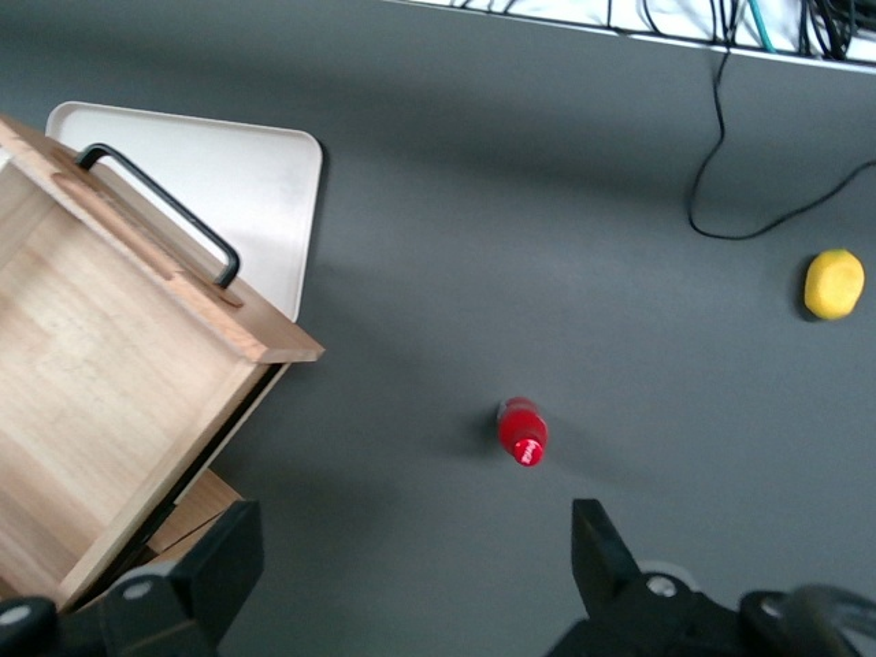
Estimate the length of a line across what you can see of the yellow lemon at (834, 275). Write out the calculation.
Physical size ≈ 8.1 cm
Opposite edges: (834, 249), (834, 318)
Size in the image = 318 - 249 = 69 px
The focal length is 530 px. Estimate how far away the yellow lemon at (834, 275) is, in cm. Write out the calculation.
Depth = focal length · physical size / size in the image = 530 · 8.1 / 69 = 62.2 cm
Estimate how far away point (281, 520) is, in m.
0.70
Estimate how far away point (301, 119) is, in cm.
68.5
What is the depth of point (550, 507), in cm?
67.2
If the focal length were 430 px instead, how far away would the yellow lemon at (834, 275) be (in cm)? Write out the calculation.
Depth = focal length · physical size / size in the image = 430 · 8.1 / 69 = 50.5 cm
